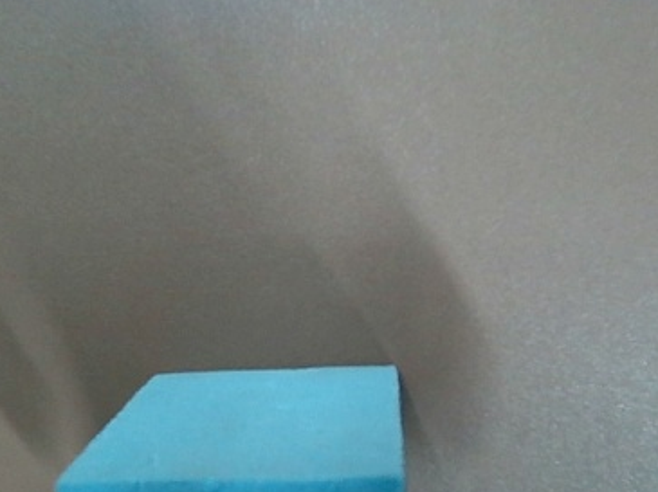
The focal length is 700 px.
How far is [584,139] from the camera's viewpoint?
0.513 ft

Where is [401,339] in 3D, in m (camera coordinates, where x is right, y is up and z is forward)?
(0.017, -0.022, 0.166)

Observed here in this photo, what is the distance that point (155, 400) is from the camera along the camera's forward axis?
152mm

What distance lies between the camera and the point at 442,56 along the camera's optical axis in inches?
6.14

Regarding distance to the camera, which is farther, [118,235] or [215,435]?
[118,235]

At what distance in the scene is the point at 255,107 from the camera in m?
0.160

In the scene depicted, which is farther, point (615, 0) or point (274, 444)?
point (615, 0)

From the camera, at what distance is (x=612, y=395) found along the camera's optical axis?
16.4 centimetres

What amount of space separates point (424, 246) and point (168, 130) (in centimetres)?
6.4

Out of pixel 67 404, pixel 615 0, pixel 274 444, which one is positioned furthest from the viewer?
pixel 67 404

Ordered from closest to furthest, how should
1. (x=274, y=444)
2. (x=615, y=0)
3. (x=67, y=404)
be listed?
1. (x=274, y=444)
2. (x=615, y=0)
3. (x=67, y=404)

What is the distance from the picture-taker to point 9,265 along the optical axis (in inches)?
6.72

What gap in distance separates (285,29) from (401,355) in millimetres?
78

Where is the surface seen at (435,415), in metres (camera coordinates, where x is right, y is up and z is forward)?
(0.026, -0.041, 0.168)

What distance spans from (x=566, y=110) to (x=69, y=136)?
0.368ft

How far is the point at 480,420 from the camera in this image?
16.8 cm

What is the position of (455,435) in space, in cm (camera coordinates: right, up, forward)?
(3.1, -4.6, 16.9)

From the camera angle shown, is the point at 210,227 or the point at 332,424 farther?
the point at 210,227

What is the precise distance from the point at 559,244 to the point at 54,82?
12.1 centimetres

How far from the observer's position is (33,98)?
0.164 metres

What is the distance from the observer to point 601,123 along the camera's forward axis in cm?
15.6

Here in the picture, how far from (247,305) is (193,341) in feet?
0.055

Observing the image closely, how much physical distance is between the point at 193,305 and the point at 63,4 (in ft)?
0.244
